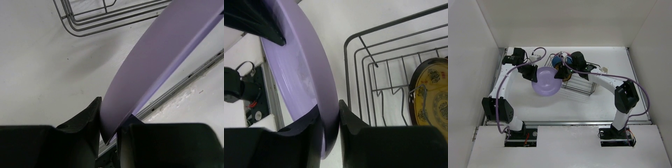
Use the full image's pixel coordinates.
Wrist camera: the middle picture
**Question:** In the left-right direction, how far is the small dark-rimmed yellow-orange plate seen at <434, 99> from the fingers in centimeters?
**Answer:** Right by 16 centimetres.

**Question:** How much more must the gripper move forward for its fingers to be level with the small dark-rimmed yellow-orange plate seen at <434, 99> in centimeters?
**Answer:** 4 centimetres.

